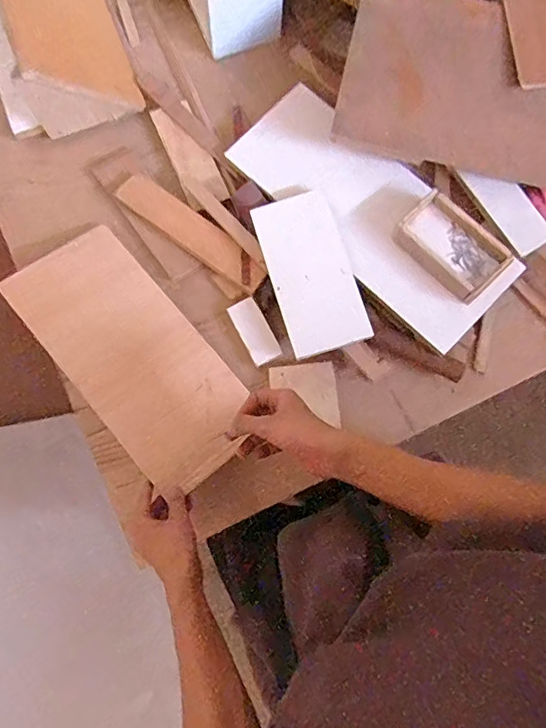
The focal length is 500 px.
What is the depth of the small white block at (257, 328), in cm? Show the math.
Opposite edges: (238, 301), (271, 361)
Actual span ≈ 10.0 cm
Span in the image = √((271 - 238)² + (361 - 301)²) = 68 px
Distance = focal length × actual span / span in the image = 500 × 10.0 / 68 = 73.5 cm
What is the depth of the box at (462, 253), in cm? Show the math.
Opposite edges: (411, 209), (491, 283)
Actual span ≈ 14.9 cm
Span in the image = √((491 - 411)² + (283 - 209)²) = 109 px
Distance = focal length × actual span / span in the image = 500 × 14.9 / 109 = 68.3 cm
